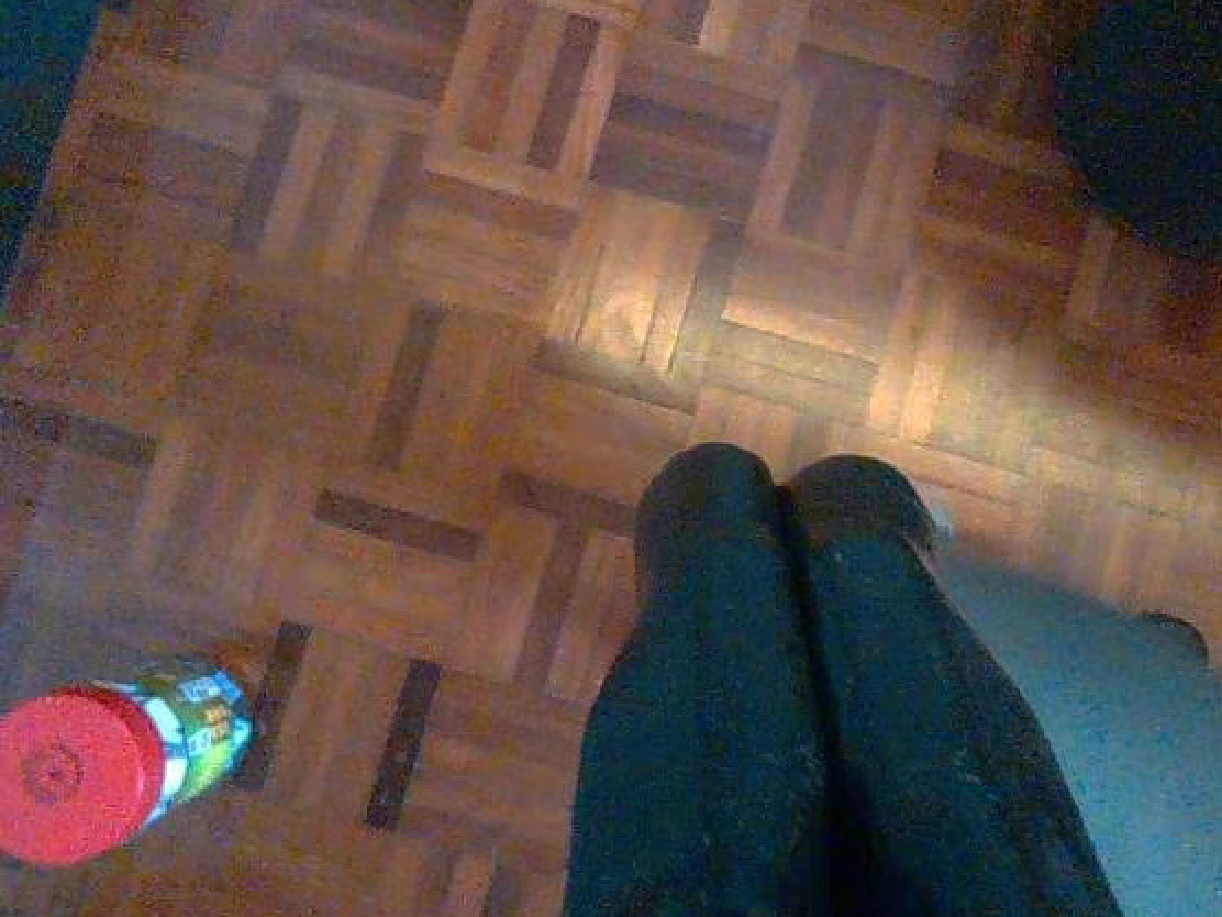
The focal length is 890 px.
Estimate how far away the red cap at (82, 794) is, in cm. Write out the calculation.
Physical span ≈ 9.6 cm
Opposite edges: (82, 687), (82, 858)
Span in the image = 858 - 687 = 171 px
Distance from the camera = focal length × physical span / span in the image = 890 × 9.6 / 171 = 50.0 cm
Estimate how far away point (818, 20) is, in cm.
65.9
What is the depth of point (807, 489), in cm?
8.8
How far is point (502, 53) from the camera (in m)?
0.656
